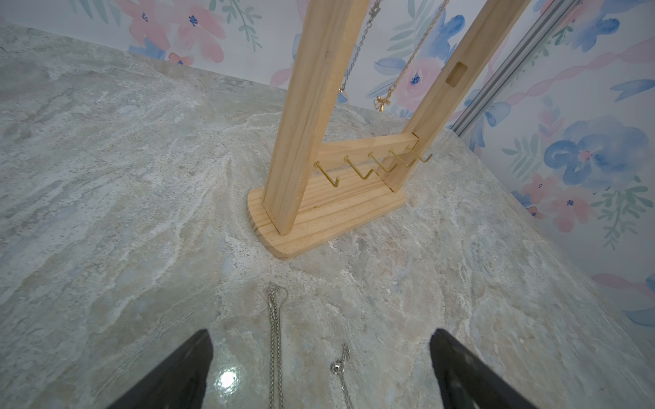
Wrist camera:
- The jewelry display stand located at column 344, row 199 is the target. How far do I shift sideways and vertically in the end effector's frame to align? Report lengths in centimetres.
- 2.9 cm to the right and 4.3 cm down
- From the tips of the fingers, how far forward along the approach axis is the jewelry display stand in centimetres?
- ~22.1 cm
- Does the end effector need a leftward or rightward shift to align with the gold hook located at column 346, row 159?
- Right
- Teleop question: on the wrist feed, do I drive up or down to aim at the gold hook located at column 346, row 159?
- Up
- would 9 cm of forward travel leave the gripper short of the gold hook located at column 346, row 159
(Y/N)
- Y
